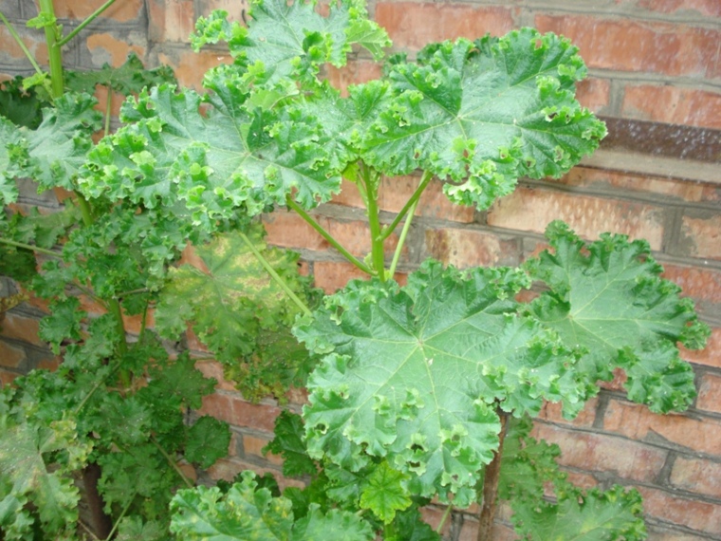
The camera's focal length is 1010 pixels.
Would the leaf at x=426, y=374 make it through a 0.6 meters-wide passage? Yes.
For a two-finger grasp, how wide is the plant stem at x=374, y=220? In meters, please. 0.013 meters.
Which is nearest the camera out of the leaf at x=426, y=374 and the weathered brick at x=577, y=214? The leaf.
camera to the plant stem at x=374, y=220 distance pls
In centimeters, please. 116.4 centimeters.
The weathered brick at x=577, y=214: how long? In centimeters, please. 23.6 centimeters.
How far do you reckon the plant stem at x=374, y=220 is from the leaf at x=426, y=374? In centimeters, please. 18.9 centimeters.
